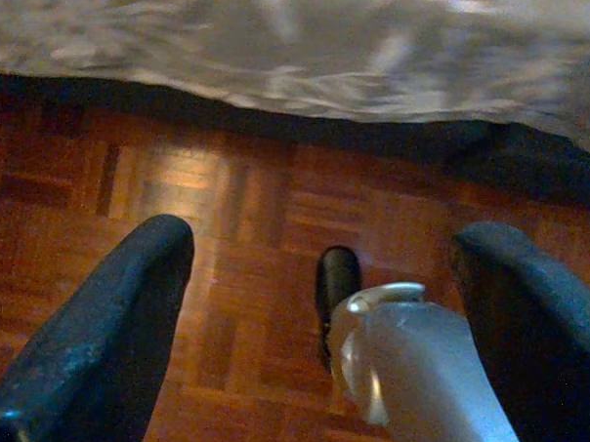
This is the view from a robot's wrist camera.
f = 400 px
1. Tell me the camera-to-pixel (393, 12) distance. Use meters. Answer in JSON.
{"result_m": 0.240}
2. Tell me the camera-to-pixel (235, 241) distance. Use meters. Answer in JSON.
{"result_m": 0.666}
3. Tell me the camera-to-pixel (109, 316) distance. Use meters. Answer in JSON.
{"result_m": 0.061}
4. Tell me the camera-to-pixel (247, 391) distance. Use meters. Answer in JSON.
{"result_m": 0.660}
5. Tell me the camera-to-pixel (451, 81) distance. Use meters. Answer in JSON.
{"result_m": 0.280}
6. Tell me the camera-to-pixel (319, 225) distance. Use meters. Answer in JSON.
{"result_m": 0.658}
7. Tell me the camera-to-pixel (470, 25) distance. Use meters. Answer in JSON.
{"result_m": 0.238}
